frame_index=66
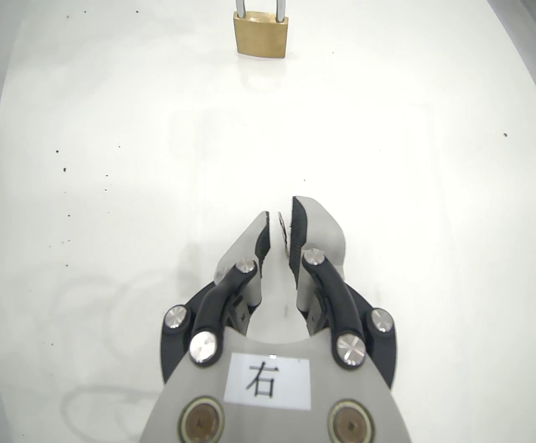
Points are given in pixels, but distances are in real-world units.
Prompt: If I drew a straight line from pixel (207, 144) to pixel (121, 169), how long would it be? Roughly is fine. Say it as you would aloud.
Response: Four inches

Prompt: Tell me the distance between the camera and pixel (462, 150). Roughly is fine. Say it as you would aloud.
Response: Eight inches

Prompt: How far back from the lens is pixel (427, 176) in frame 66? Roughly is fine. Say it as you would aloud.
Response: Eight inches

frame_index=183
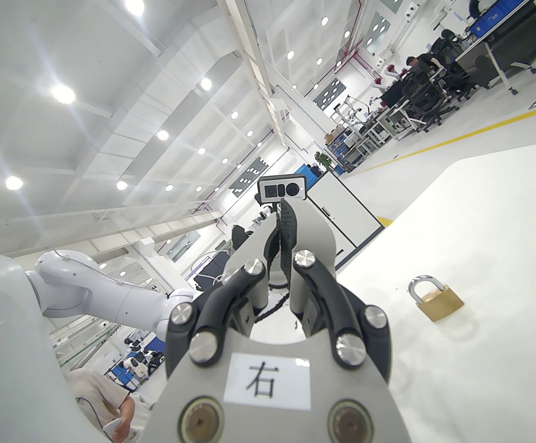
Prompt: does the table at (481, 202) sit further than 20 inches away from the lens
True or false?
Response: False

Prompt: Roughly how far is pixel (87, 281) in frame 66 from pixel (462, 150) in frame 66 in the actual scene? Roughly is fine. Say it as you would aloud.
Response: Sixteen inches

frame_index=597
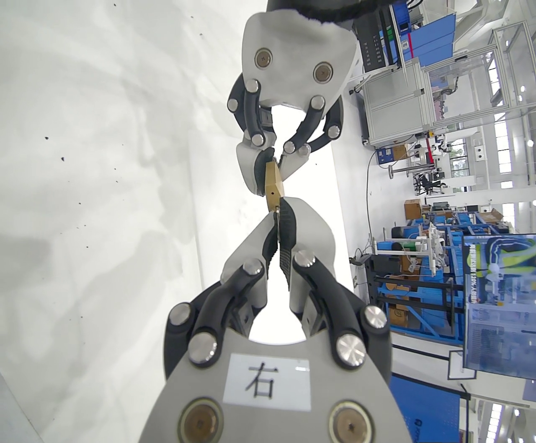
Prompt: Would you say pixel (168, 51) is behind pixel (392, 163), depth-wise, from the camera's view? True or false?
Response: False

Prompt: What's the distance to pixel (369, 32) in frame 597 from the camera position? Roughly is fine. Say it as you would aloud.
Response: Ninety-two inches

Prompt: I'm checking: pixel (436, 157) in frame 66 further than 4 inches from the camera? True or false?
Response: True

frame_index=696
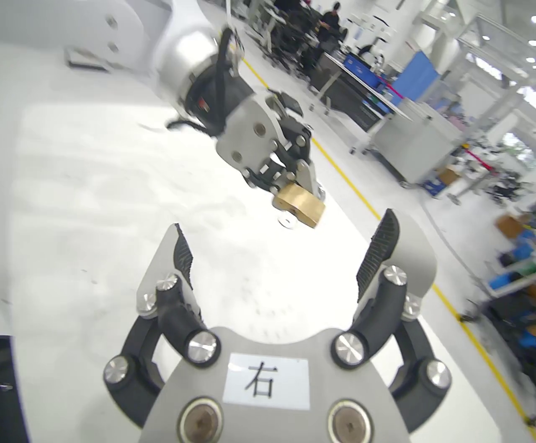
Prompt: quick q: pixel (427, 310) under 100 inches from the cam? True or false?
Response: True

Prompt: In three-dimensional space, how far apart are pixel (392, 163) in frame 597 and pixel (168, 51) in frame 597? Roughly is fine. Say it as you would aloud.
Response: Two hundred three inches

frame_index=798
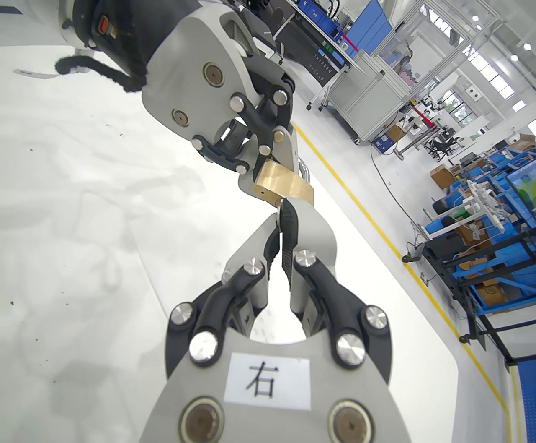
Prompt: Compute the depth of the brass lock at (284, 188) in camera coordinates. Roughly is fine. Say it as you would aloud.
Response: Six inches

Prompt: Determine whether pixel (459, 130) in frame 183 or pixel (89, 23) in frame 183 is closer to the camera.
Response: Pixel (89, 23) in frame 183

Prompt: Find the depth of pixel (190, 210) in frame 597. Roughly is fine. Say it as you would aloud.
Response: Nine inches

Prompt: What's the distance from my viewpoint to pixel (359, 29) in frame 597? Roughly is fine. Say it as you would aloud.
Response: Ninety-four inches

